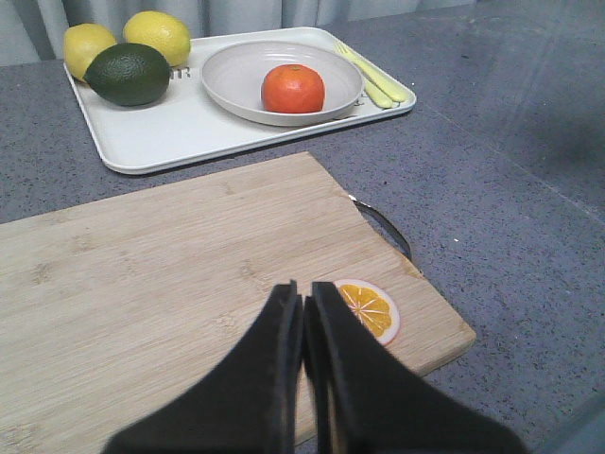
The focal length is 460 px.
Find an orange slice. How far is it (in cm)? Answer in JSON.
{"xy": [372, 306], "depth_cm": 32.1}
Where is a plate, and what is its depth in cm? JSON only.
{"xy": [233, 73], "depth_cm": 61.0}
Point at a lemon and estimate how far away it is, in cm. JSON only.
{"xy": [156, 28], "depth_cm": 55.3}
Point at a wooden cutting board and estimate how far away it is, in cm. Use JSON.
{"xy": [129, 292], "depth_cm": 31.8}
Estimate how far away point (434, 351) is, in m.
0.304
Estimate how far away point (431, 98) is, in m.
0.614
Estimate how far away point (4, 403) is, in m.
0.255
